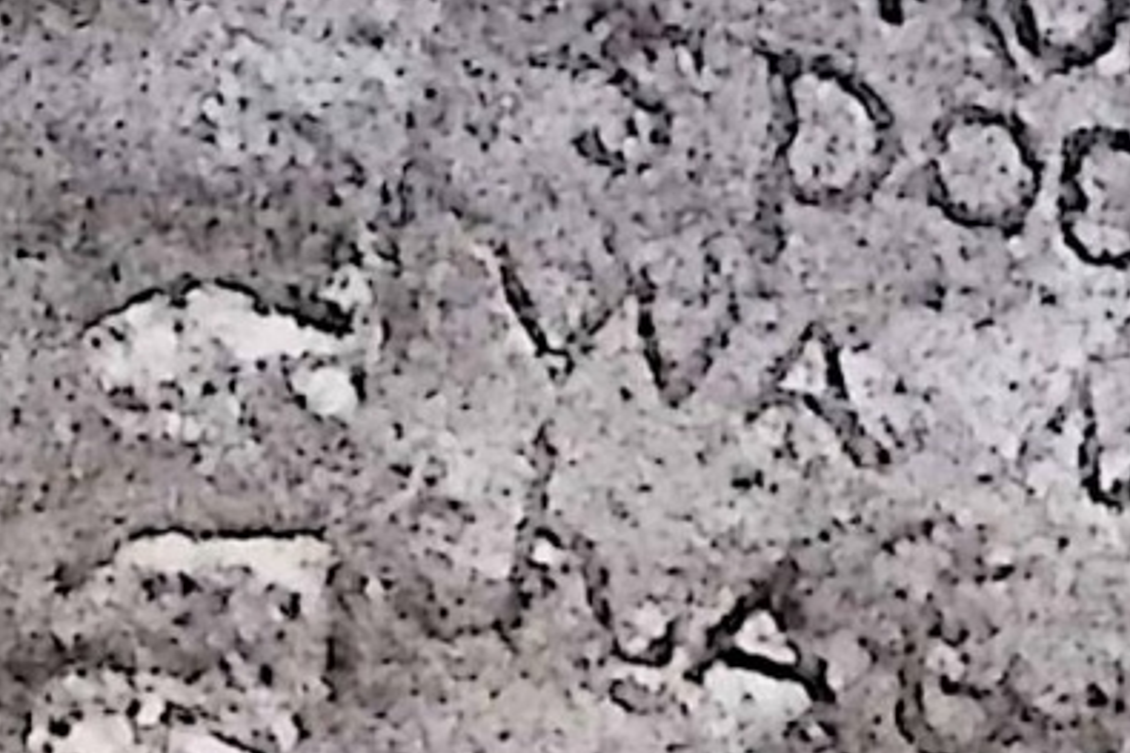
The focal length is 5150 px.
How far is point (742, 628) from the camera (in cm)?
146.8
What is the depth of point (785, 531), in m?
1.47
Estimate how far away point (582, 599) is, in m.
1.46
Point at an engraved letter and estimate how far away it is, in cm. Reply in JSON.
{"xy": [828, 124], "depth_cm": 148.8}
